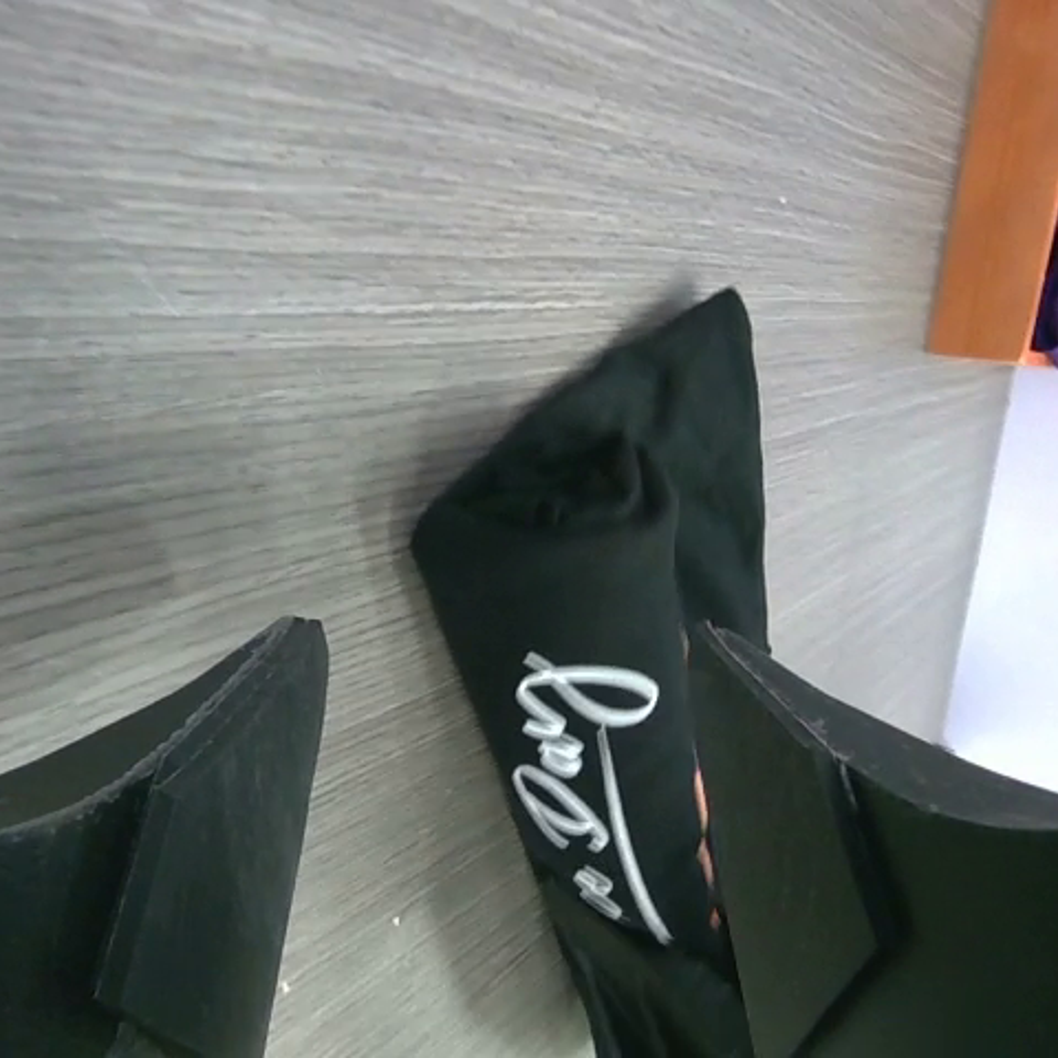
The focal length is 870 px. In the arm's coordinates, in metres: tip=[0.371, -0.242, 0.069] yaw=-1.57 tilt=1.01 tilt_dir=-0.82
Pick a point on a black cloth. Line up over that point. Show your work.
Black cloth: pixel (605, 530)
Where the gripper would land: (312, 576)
Gap right in the image ≈ 0.043 m
Gap up in the image ≈ 0.010 m
Image right, in the arm's axes = (cos(yaw), sin(yaw)) = (cos(-1.57), sin(-1.57)) = (0.001, -1.000)
Image up, in the arm's axes = (-sin(yaw), cos(yaw)) = (1.000, 0.001)
Move = gap right * image right + gap up * image up = 0.043 * (0.001, -1.000) + 0.010 * (1.000, 0.001) = (0.010, -0.043) m
Goal = tip + move = (0.371, -0.242) + (0.010, -0.043) = (0.381, -0.285) m
Length of the move = sqrt(0.010^2 + (-0.043)^2) = 0.044 m
Lined up before the move (within 0.02 m)? 0.044 >= 0.02, so no
